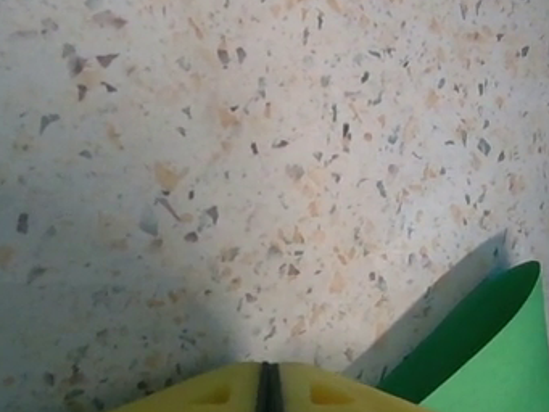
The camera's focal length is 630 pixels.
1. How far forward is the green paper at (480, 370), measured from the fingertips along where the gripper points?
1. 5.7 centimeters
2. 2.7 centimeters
2
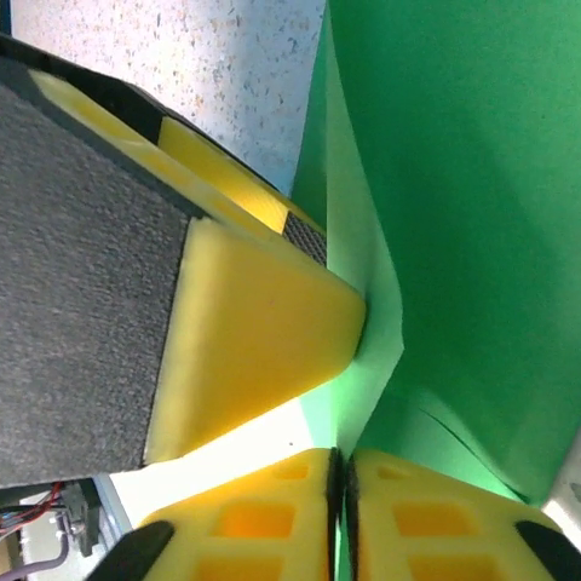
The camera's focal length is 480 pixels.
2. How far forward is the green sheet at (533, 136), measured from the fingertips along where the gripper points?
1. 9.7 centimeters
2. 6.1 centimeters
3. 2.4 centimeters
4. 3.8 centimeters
3
